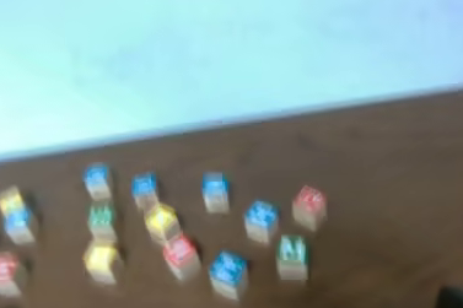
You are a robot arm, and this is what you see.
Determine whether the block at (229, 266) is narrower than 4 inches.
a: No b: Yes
b
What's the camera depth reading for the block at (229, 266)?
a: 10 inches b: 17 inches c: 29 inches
b
